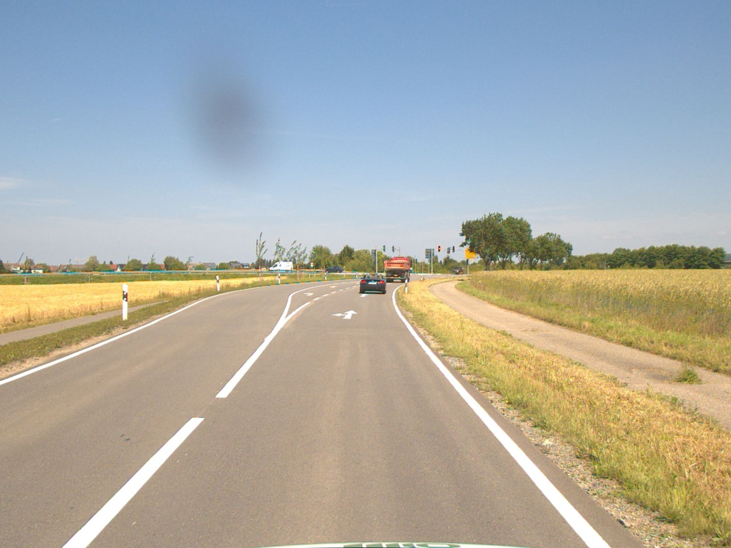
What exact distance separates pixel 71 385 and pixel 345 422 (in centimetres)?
407

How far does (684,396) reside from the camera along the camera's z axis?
31.0 feet

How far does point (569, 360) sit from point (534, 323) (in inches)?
432

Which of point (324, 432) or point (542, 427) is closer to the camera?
point (324, 432)

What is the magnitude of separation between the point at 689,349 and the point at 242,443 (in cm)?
1143

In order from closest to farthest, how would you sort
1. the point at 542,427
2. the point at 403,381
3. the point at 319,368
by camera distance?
the point at 542,427 → the point at 403,381 → the point at 319,368

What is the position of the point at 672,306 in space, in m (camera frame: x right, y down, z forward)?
(8.46, 0.85, 20.39)

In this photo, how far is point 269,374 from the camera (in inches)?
423

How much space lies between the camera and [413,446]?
640cm

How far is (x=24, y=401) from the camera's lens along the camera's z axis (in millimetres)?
8432

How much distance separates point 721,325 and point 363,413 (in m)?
12.4

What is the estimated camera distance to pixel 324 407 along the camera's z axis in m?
8.22

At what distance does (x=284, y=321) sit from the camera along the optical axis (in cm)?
2140

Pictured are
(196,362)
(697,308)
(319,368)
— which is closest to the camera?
(319,368)

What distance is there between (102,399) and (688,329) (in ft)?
48.2

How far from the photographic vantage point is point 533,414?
8.11m

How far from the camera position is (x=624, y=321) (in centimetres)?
1977

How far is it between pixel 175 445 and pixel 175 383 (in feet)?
11.2

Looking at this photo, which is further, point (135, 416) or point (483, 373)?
point (483, 373)

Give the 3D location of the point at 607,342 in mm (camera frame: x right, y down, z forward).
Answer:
(5905, 1588, 18051)

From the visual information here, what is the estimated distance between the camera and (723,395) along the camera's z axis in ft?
34.2

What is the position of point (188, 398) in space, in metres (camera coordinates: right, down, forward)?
(-2.07, 1.39, 8.64)
